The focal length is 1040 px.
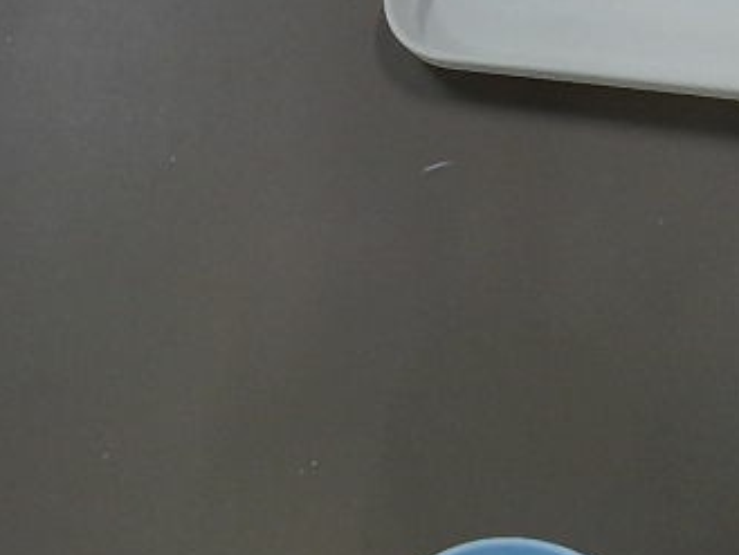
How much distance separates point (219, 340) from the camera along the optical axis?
38.0 centimetres

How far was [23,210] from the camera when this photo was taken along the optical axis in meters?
0.434

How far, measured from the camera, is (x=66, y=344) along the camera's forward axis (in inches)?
15.81

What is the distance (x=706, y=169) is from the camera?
1.127 feet

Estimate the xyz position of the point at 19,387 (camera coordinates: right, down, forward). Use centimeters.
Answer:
(-13.6, 4.3, 40.1)

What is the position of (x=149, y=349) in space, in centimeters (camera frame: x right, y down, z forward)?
(-8.3, 2.7, 38.9)

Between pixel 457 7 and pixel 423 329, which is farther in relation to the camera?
pixel 457 7

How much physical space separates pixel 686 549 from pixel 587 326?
7.5cm

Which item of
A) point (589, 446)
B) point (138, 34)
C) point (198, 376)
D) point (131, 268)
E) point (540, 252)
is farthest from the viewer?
point (138, 34)

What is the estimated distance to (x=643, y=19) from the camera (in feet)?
1.215

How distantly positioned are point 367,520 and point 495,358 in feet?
0.221

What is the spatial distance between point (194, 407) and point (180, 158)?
0.105 metres

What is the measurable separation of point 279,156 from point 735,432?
19.4 centimetres

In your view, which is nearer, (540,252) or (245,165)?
(540,252)

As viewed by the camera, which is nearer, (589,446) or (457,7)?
(589,446)

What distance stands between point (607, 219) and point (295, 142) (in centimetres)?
12.5

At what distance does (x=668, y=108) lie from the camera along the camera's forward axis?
1.169 ft

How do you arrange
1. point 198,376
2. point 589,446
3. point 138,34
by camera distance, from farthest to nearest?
1. point 138,34
2. point 198,376
3. point 589,446

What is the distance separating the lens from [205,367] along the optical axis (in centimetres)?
37.8

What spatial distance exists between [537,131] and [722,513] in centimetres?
14.4

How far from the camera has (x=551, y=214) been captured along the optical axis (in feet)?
1.167

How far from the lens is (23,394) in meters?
0.399

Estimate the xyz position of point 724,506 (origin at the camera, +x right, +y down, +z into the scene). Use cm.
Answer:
(10.4, 6.7, 30.5)
